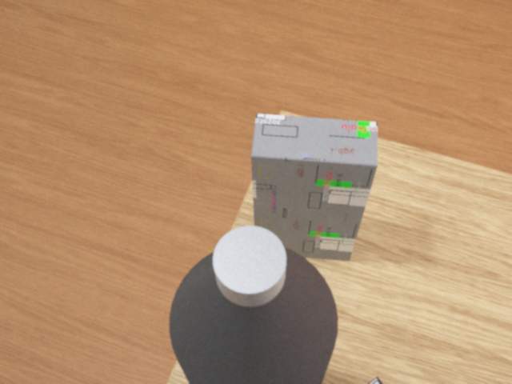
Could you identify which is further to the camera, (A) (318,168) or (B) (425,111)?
(B) (425,111)

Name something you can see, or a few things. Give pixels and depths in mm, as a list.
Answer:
- box (313,181): 464 mm

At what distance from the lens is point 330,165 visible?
44.2 cm

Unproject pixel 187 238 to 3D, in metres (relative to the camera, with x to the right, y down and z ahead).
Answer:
(-0.176, 0.120, 1.587)

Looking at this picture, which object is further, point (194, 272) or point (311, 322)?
point (194, 272)

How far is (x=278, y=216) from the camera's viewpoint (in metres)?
0.52

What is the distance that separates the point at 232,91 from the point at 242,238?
1596mm

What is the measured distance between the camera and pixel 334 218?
51.3cm

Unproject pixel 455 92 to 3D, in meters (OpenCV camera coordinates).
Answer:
(0.584, -0.292, 1.805)

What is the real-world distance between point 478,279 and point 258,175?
253mm

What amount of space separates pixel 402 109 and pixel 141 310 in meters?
0.92

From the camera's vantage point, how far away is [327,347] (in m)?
0.31

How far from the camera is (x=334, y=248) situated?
56.6 cm

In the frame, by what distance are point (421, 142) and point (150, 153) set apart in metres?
0.76

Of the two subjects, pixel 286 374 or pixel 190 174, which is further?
pixel 190 174

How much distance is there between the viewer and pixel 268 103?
179.6 centimetres

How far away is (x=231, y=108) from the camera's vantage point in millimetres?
1789

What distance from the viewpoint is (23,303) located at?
1509mm
